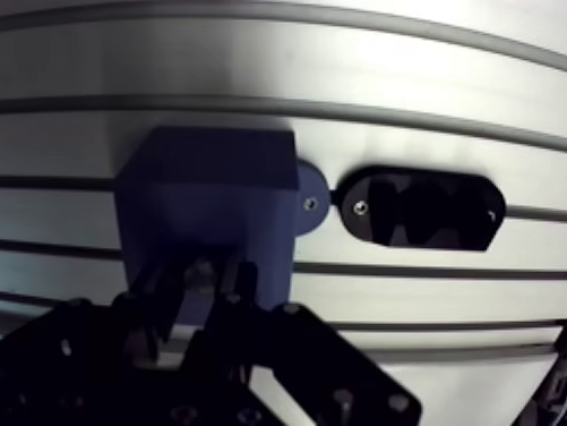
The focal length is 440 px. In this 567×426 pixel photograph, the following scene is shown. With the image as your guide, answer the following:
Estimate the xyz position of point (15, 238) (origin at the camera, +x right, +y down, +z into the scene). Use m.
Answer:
(-0.185, 0.016, 0.258)

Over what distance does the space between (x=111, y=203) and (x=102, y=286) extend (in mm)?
68

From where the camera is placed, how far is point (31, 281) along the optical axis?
27.5 cm

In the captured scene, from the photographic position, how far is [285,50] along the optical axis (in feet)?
0.674

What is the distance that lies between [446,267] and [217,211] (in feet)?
0.583

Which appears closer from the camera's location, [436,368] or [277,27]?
[277,27]

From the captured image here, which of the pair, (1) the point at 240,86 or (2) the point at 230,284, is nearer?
(2) the point at 230,284

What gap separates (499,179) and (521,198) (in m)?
0.024

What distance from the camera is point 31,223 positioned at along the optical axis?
25.2 cm

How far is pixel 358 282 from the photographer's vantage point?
276 mm

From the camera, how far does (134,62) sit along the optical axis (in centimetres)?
20.6

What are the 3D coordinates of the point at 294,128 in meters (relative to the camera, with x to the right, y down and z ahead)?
(0.006, -0.044, 0.226)

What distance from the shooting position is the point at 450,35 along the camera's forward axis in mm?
206

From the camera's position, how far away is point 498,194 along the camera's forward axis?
233mm

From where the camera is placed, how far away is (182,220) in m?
0.171

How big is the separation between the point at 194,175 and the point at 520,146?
188 millimetres

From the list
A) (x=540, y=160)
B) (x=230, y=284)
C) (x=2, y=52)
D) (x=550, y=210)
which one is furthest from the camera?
(x=550, y=210)

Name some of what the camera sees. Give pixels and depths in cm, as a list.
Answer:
- black oblong holder (422,210): 21.7 cm
